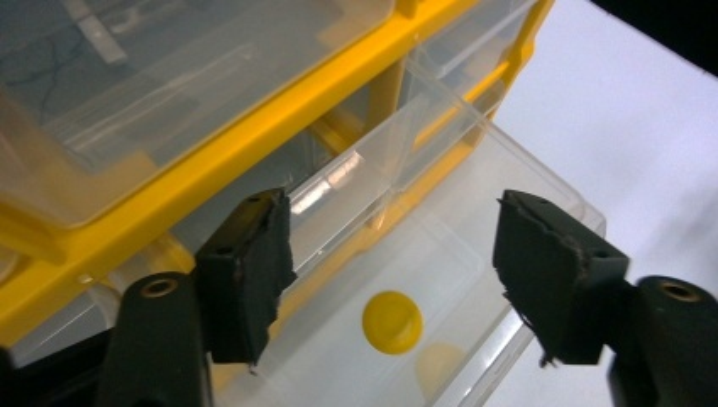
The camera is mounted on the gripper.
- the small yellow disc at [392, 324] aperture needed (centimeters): 2.7
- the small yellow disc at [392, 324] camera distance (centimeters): 16.8
